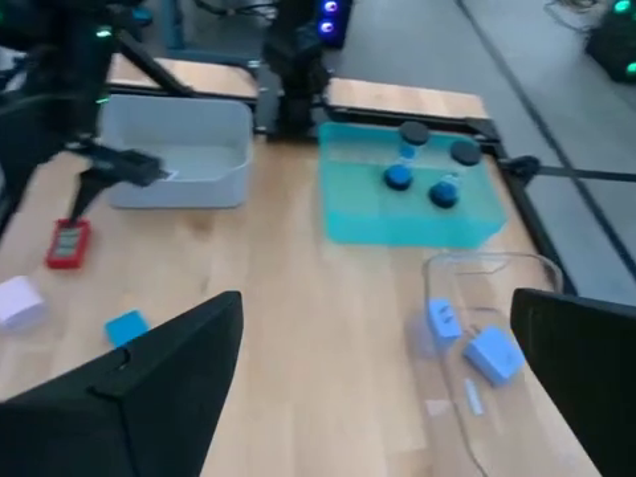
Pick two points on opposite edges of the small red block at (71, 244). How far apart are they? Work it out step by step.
Real size ≈ 3.9 cm
Edges: (52, 239), (85, 249)
Apparent size = sqrt((85 - 52)^2 + (249 - 239)^2) = 34 px
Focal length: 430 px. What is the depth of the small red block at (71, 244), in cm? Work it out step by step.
Distance from the camera = focal length * real size / apparent size = 430 * 3.9 / 34 = 49.3 cm
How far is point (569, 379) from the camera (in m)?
0.09
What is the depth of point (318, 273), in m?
0.55
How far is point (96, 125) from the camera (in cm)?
39.1
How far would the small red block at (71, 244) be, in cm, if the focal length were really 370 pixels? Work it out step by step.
Distance from the camera = focal length * real size / apparent size = 370 * 3.9 / 34 = 42.4 cm
